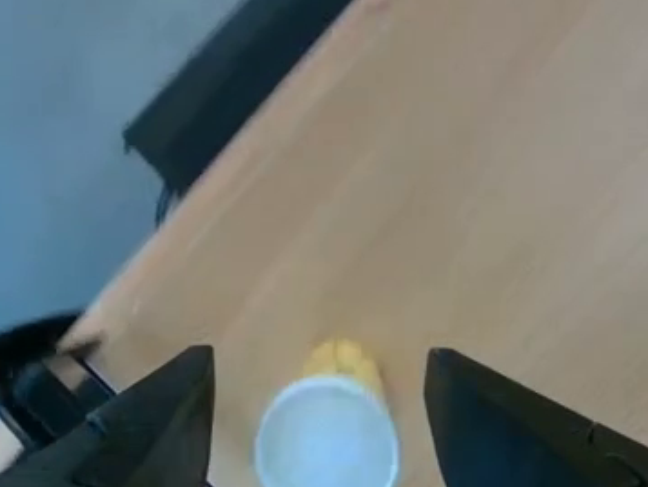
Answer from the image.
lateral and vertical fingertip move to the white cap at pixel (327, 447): Left 1 mm; down 13 mm.
